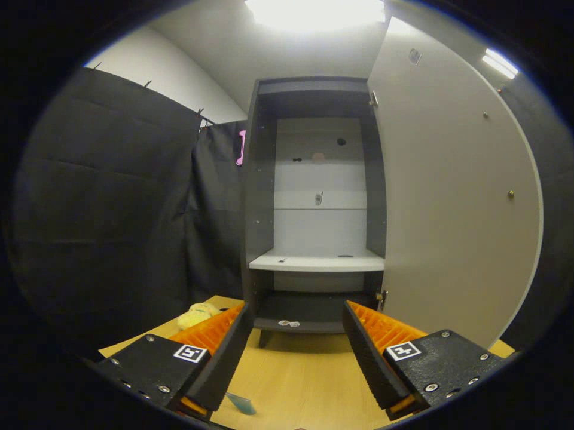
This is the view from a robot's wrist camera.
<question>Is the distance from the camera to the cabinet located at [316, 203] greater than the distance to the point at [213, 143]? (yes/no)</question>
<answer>No</answer>
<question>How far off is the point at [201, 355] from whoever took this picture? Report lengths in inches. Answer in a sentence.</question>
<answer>The point at [201, 355] has a depth from the camera of 2.4 in.</answer>
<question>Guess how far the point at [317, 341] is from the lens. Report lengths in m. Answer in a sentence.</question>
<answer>The camera is separated from the point at [317, 341] by 0.482 m.</answer>
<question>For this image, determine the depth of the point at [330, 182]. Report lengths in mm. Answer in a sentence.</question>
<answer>The distance from the camera to the point at [330, 182] is 706 mm.</answer>
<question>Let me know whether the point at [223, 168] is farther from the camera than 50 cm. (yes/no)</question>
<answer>Yes</answer>
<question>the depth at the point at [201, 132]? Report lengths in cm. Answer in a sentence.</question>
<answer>From the lens, the point at [201, 132] is about 121.6 cm away.</answer>
